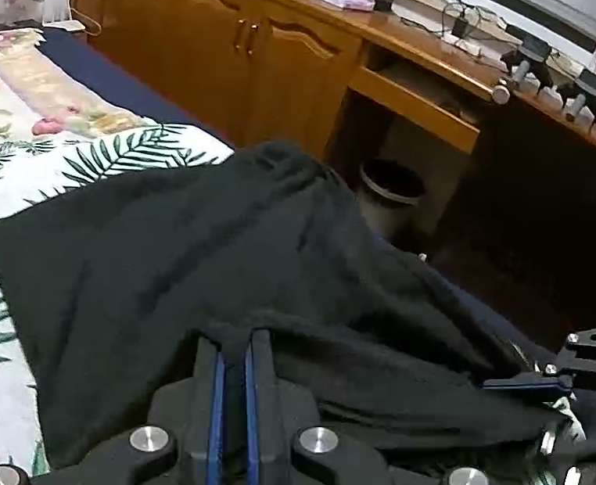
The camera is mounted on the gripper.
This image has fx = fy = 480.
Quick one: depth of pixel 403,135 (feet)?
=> 5.1 ft
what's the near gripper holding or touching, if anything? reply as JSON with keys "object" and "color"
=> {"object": "cloth", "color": "black"}
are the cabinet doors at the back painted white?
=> No, they're brown wood.
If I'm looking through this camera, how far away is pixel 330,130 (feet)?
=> 4.6 ft
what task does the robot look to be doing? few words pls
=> Handling or folding cloth on a bed
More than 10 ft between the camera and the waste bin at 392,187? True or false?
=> false
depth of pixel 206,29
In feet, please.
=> 4.9 ft
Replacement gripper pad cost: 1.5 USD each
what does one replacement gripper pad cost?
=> 1.5 USD
